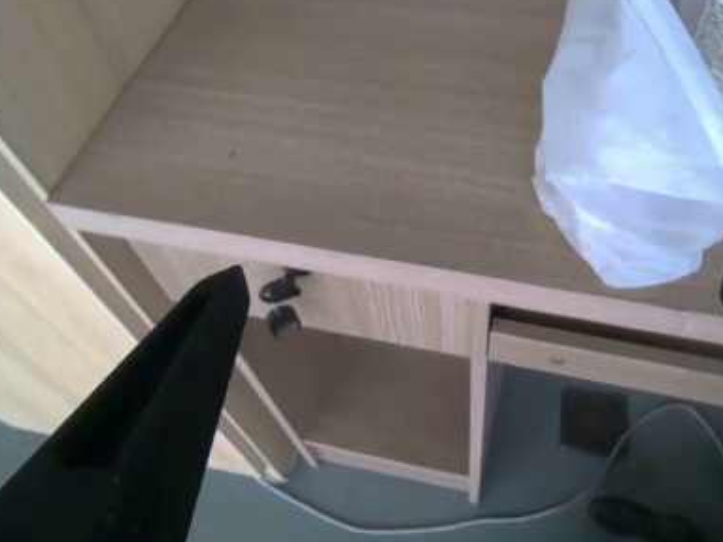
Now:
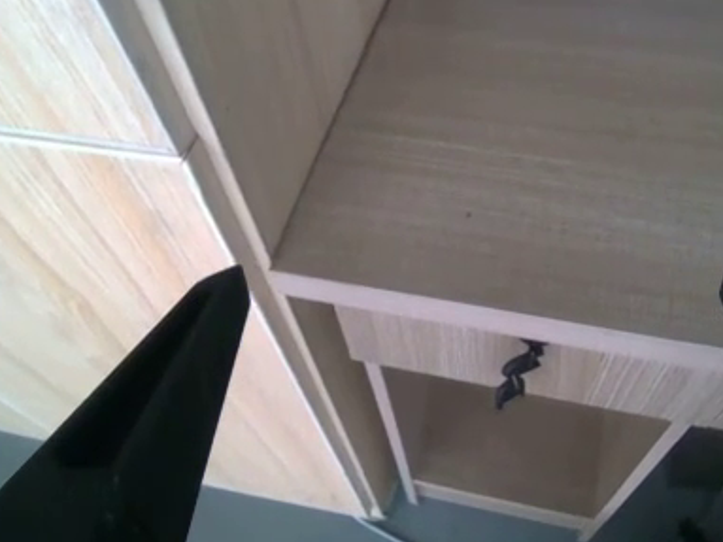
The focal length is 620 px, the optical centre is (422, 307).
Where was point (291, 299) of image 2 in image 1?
[85, 234]
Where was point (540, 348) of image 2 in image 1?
[298, 276]
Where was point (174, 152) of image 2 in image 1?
out of view
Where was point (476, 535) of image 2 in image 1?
[372, 496]
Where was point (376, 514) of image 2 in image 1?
[274, 476]
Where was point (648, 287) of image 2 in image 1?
[376, 215]
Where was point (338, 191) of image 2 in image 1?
[124, 135]
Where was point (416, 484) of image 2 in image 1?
[308, 445]
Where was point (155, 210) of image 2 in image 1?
out of view
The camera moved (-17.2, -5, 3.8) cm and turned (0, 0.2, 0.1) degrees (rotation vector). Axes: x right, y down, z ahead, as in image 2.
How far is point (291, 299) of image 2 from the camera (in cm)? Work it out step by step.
Match in image 1: (85, 234)
Lens distortion: small
With the camera's turn undone = (85, 234) rotated by (0, -0.2, -0.1) degrees = (82, 234)
Disparity in x = 82 − 291 = -209 px
Pixels from centre = 82 − 422 = -340 px
Depth = (focal length × move right − pixels from centre × move ahead) ÷ disparity = (620 × (-17.2) − (-340) × 3.8) ÷ (-209) = (-10664 − (-1292)) ÷ (-209) = -9372 ÷ (-209) = 44.8 cm
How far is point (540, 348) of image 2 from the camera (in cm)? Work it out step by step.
Match in image 1: (298, 276)
Lens distortion: small
With the camera's turn undone = (298, 276) rotated by (0, -0.2, -0.1) degrees = (296, 276)
Disparity in x = 296 − 540 = -244 px
Pixels from centre = 296 − 422 = -126 px
Depth = (focal length × move right − pixels from centre × move ahead) ÷ disparity = (620 × (-17.2) − (-126) × 3.8) ÷ (-244) = (-10664 − (-478.8)) ÷ (-244) = -10185.2 ÷ (-244) = 41.7 cm
